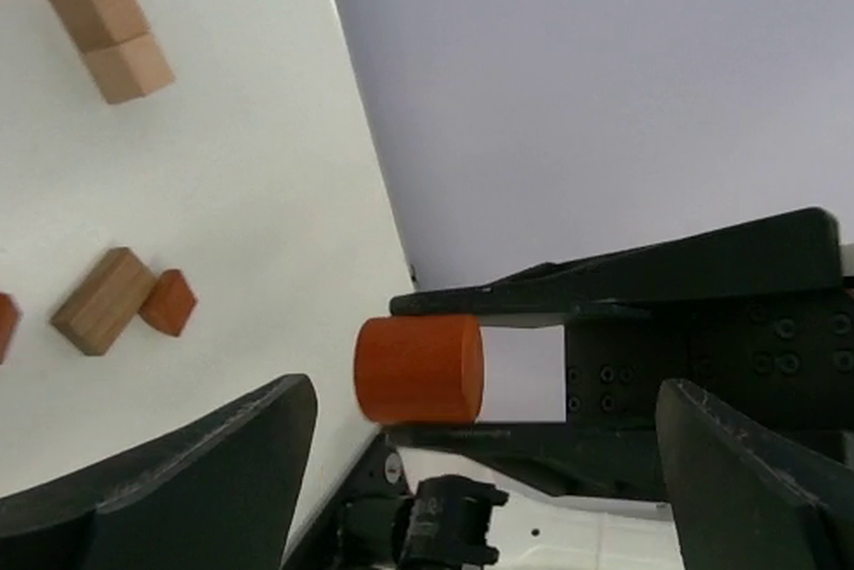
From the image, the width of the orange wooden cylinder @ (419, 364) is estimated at 3.2 centimetres.
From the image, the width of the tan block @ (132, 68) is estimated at 3.9 centimetres.
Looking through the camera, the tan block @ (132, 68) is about 37.8 centimetres away.
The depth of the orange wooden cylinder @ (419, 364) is 16.5 centimetres.
